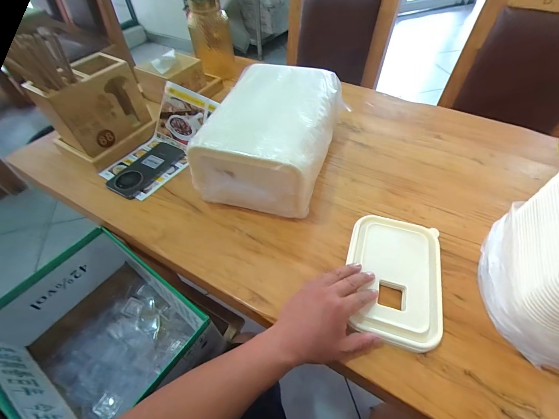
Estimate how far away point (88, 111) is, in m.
0.505
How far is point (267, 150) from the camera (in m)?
0.463
